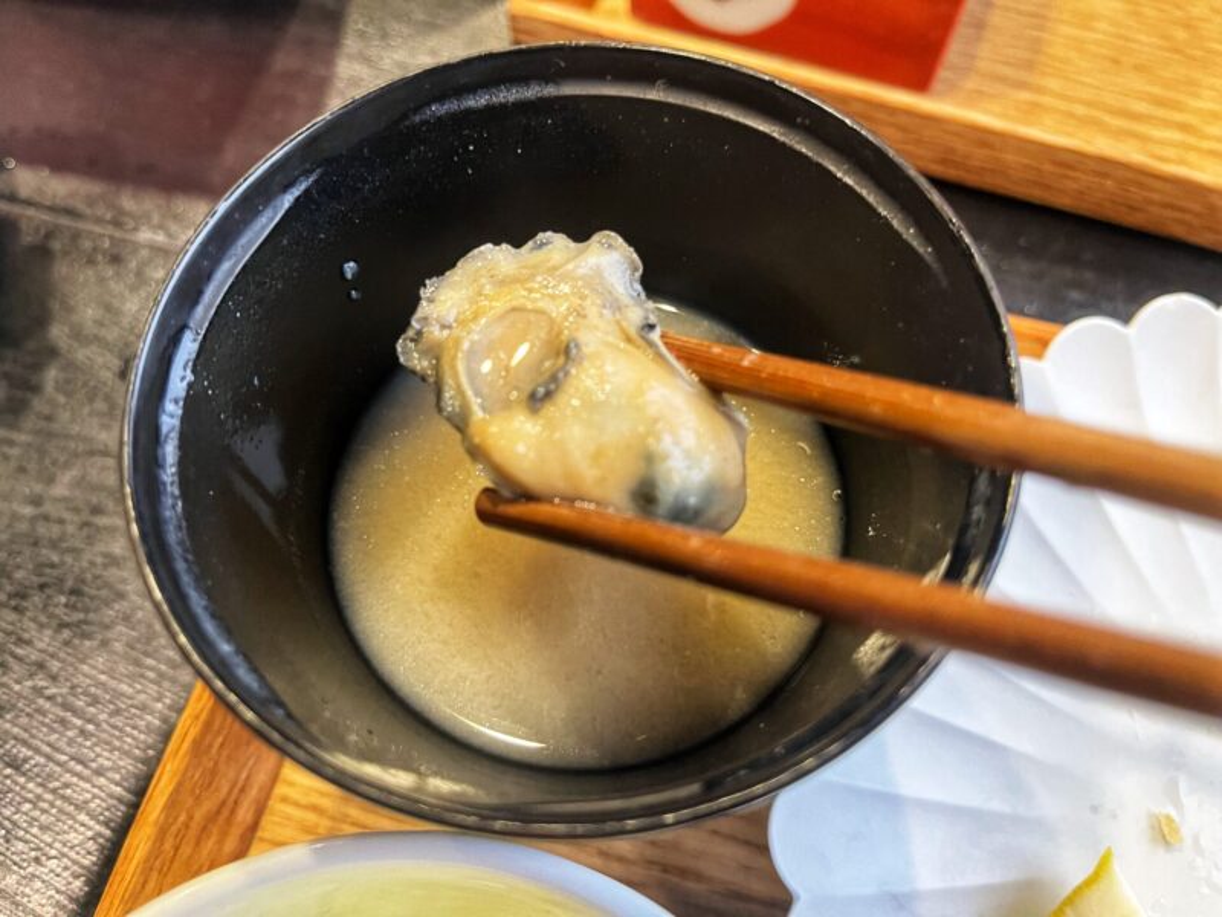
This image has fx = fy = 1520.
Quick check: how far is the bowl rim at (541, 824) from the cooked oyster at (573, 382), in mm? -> 53
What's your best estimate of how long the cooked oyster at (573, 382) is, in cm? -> 4.7
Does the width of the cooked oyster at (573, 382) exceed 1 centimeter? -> yep
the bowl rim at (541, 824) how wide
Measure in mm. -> 101
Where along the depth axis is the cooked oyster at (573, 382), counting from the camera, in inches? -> 7.3
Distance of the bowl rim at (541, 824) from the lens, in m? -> 0.170
